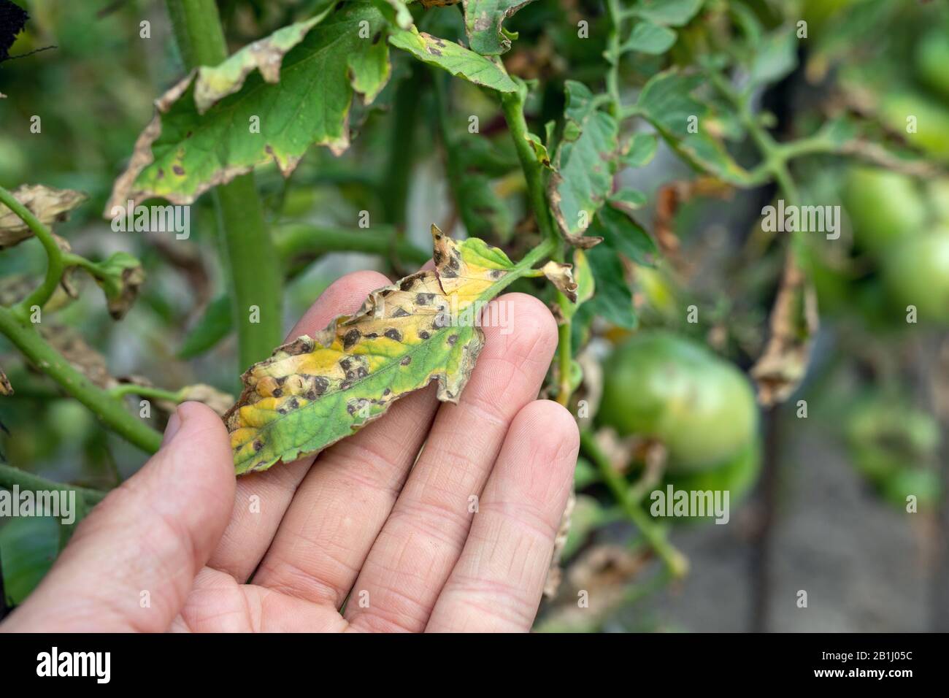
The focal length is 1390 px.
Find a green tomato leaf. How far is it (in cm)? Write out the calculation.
Position in the image: (369, 357)
Endpoints: (233, 448), (512, 263)
Apparent size = √((512 - 233)² + (448 - 263)²) = 335 px
Physical size ≈ 8.1 cm
Depth = focal length · physical size / apparent size = 1390 · 8.1 / 335 = 33.6 cm
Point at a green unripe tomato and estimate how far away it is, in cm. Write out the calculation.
Position in the image: (679, 401)
Endpoints: (608, 361), (750, 439)
Apparent size = √((750 - 608)² + (439 - 361)²) = 162 px
Physical size ≈ 6.0 cm
Depth = focal length · physical size / apparent size = 1390 · 6.0 / 162 = 51.5 cm
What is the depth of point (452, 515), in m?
0.370
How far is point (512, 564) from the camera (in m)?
0.356
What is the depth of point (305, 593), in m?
0.369
